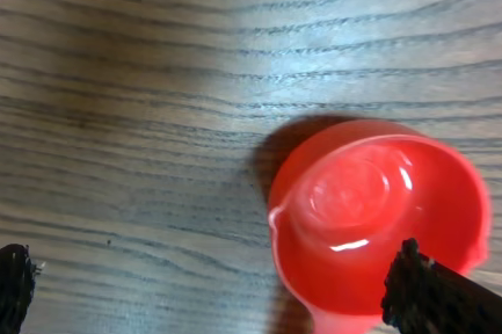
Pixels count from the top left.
Q: Do you need to move left to be aligned with the red scoop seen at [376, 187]? Format: JSON
A: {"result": false}
Q: How far must the jaws travel forward to reach the level of the red scoop? Measure in inches. Format: JSON
A: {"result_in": 1.7}
